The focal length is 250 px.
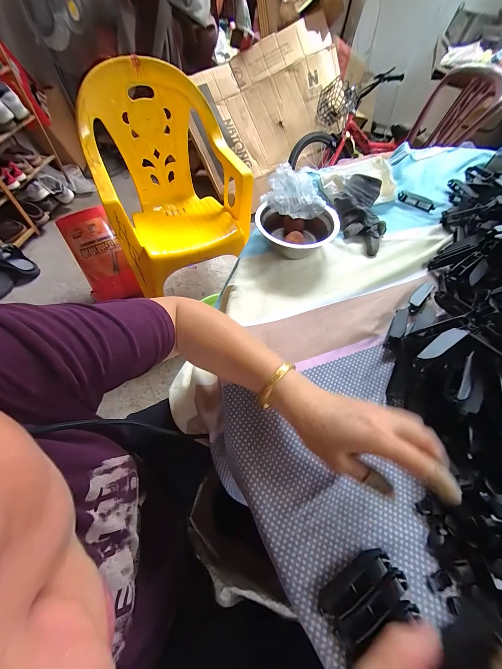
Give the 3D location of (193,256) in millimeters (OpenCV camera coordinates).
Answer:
(-245, -331, 1074)

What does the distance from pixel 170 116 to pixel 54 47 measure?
1.389 metres

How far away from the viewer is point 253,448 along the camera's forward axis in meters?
0.283

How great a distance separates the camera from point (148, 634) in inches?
12.56

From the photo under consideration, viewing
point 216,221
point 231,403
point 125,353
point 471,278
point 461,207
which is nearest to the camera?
point 125,353

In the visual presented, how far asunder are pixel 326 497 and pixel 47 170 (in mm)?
2713

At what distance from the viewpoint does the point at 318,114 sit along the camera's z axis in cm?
180.4

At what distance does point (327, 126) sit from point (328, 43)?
0.511m

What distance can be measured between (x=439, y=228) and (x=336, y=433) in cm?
51.3

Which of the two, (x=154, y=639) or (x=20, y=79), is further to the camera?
(x=20, y=79)

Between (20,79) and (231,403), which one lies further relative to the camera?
(20,79)

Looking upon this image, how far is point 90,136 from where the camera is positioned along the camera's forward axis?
97.2 centimetres

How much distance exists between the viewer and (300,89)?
1.795 metres

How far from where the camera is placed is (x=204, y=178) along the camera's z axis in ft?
6.687

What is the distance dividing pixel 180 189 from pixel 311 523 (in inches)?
55.04

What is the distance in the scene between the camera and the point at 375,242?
447 millimetres

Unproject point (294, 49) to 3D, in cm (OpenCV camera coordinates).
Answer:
(28.9, -189.0, 167.3)

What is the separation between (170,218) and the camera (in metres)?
1.244

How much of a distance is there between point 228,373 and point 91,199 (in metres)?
2.339

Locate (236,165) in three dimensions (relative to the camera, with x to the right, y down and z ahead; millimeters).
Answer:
(-63, -714, 1068)

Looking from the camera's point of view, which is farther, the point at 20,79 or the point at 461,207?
the point at 20,79

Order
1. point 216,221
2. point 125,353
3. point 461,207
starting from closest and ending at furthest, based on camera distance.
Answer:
1. point 125,353
2. point 461,207
3. point 216,221

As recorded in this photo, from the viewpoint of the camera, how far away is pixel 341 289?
1.316 ft
